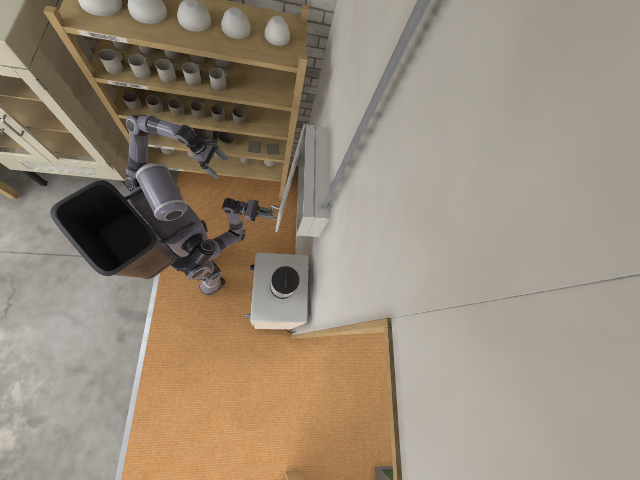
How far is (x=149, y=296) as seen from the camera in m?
2.449

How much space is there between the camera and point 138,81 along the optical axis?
5.376 ft

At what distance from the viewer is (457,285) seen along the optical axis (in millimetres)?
442

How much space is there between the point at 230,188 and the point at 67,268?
147.0 cm

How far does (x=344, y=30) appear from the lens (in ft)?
4.448

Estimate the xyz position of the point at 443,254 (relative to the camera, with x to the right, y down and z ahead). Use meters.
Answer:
(0.202, 0.024, 0.483)

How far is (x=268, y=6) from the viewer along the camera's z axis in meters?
1.637

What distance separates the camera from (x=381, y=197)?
76.5 centimetres

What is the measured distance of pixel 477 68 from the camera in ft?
1.421

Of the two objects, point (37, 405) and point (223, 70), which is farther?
point (37, 405)

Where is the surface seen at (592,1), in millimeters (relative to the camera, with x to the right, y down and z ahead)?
(258, -225, 279)

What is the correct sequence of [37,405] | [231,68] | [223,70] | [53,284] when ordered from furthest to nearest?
[53,284] > [37,405] > [231,68] > [223,70]

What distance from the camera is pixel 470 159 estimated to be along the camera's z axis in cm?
43.4

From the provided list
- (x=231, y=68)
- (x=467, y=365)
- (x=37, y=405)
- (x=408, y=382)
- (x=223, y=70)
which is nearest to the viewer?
(x=467, y=365)

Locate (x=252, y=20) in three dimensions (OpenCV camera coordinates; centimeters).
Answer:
(-35.9, -116.8, 157.2)

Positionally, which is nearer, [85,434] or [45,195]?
[85,434]

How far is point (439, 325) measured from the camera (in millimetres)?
479

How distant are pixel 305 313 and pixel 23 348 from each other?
7.180ft

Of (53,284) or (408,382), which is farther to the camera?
(53,284)

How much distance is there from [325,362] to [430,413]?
7.237 feet

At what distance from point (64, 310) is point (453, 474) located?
2885mm

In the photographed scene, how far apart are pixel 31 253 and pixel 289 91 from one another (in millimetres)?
2435

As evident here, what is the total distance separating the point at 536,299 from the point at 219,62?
1.991m
